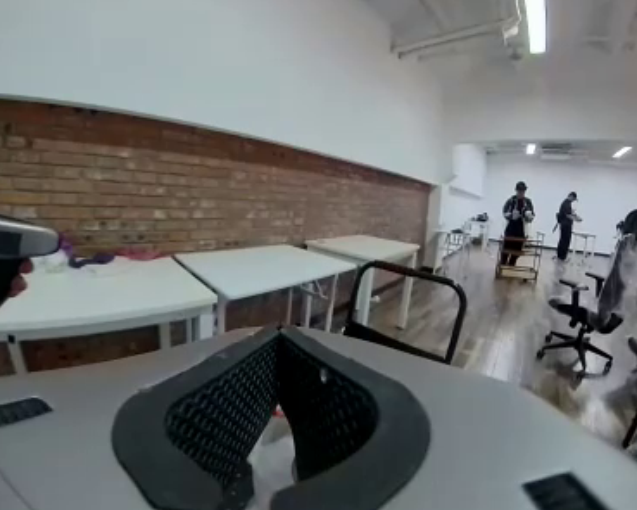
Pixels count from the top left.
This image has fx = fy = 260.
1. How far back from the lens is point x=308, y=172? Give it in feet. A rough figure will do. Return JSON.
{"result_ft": 6}
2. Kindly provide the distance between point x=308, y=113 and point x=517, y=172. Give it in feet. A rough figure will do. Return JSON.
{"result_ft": 20}
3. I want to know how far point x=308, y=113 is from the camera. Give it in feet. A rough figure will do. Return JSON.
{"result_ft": 5}
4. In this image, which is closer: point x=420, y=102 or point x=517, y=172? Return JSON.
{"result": "point x=420, y=102"}
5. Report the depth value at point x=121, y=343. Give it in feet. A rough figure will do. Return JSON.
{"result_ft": 4}
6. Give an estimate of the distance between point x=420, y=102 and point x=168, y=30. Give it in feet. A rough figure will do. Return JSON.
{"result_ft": 10}
